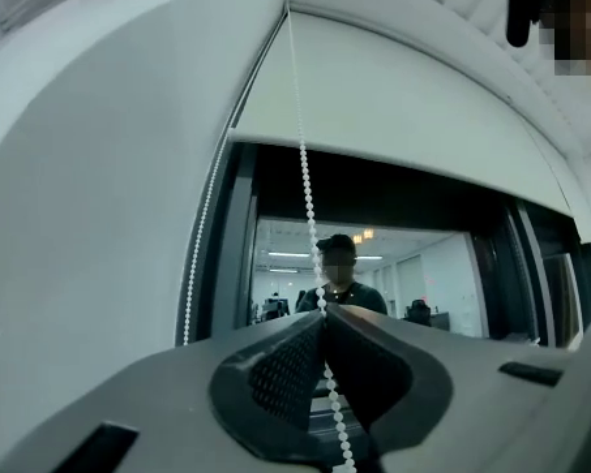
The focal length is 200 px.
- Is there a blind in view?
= Yep.
